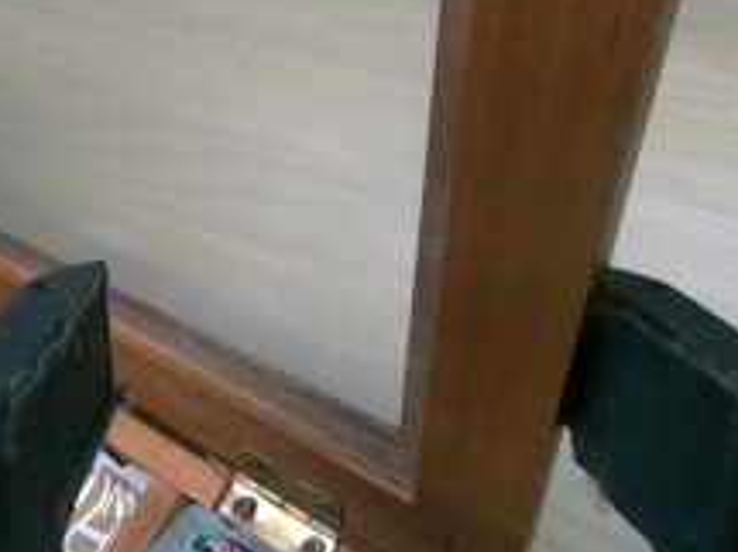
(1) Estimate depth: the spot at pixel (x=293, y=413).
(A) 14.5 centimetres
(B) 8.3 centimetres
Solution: A
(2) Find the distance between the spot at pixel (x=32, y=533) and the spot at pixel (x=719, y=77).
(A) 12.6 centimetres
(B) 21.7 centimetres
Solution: B
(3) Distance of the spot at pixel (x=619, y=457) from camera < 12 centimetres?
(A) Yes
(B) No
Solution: A
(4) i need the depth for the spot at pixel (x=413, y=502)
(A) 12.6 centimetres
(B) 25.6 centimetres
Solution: A
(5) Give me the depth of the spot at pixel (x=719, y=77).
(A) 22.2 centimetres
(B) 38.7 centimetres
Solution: A
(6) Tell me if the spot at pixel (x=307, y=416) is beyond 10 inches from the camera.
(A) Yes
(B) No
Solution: B
